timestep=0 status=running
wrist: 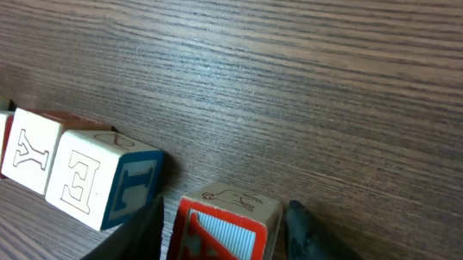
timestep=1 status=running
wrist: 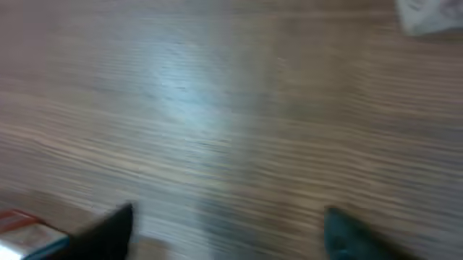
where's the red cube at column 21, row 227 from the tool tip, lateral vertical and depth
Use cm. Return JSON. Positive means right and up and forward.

{"right_cm": -13.2, "up_cm": -4.8, "forward_cm": 3.6}

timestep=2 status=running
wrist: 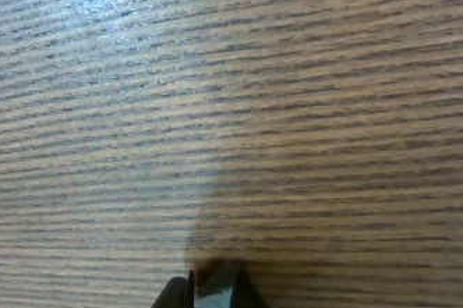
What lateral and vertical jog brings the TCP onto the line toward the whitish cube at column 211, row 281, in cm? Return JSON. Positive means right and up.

{"right_cm": 0.0, "up_cm": 0.1}

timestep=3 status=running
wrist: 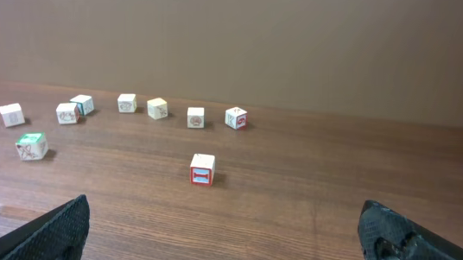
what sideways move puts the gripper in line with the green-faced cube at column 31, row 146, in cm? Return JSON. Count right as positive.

{"right_cm": -28.6}

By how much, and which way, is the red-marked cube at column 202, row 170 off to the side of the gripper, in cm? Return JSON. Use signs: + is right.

{"right_cm": -3.1}

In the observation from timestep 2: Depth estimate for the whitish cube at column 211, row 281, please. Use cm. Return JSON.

{"answer_cm": 9.8}

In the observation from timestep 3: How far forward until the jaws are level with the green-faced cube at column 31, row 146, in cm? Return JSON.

{"answer_cm": 27.5}

